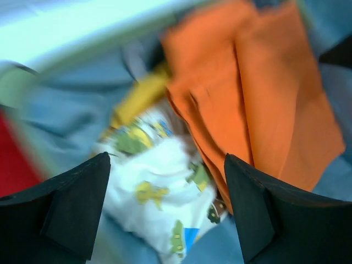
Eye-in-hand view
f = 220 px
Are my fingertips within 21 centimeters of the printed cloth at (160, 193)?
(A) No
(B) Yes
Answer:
(B)
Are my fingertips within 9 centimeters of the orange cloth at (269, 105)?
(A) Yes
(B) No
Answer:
(B)
